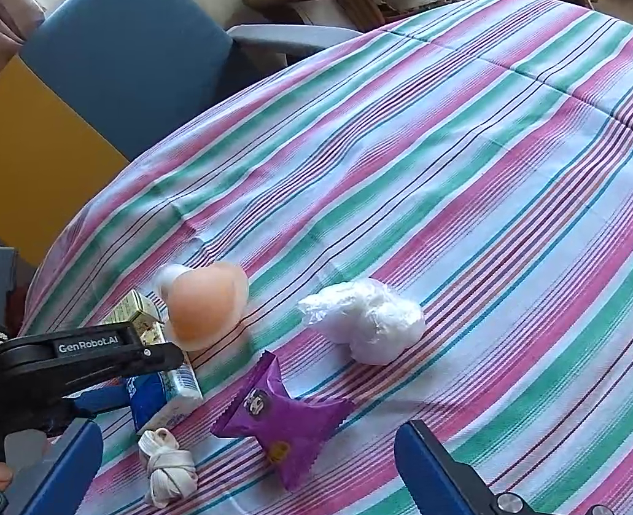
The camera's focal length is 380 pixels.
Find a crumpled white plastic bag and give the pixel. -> (365, 323)
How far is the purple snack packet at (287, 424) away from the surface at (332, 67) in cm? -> 37.9
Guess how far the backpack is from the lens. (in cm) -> No backpack in this image
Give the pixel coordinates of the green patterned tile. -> Green patterned tile not found
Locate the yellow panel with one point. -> (17, 153)
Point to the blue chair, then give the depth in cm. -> (134, 43), 68.0 cm
